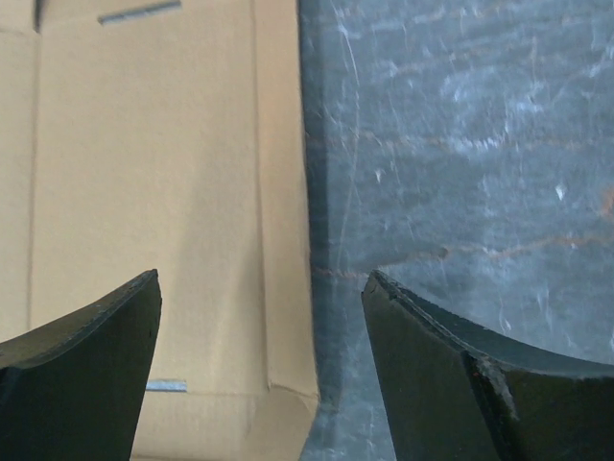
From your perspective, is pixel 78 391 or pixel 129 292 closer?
pixel 78 391

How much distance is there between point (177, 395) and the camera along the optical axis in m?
0.19

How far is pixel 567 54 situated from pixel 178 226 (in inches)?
7.38

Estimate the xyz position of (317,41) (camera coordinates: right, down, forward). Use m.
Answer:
(0.004, -0.091, 0.201)

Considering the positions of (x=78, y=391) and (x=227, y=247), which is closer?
(x=78, y=391)

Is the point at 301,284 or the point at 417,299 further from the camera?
the point at 301,284

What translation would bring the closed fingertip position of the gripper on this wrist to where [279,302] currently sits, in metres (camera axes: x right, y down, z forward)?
(0.004, 0.015, 0.040)

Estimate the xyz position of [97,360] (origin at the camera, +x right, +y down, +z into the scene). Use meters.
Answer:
(-0.047, 0.029, 0.088)

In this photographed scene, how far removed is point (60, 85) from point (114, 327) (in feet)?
0.61

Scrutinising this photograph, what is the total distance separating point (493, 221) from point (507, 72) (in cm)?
6.5

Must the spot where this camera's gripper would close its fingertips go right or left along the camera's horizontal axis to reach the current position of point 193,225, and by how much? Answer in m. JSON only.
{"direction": "left", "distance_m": 0.039}

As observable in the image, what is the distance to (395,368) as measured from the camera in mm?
117

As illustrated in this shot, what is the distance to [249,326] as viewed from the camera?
190 mm

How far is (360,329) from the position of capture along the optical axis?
0.602ft

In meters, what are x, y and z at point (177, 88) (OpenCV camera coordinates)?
(-0.067, -0.073, 0.209)

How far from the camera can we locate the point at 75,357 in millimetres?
78

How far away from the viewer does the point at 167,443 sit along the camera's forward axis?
0.19 metres

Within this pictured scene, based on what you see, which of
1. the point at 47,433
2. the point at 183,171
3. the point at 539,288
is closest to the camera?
the point at 47,433

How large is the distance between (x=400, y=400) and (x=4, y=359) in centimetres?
9.2

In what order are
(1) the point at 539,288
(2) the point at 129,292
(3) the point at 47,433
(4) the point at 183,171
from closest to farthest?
(3) the point at 47,433 < (2) the point at 129,292 < (1) the point at 539,288 < (4) the point at 183,171

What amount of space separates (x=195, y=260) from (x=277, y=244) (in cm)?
4.1

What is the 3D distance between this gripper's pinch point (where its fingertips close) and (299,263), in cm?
4.3

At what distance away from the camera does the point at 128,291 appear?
11.5cm

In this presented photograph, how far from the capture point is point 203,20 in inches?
8.31

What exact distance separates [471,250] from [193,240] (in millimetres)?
125

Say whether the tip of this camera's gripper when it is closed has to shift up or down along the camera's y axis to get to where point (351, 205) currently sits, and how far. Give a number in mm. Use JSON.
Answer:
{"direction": "up", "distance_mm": 29}

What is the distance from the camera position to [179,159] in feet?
0.67
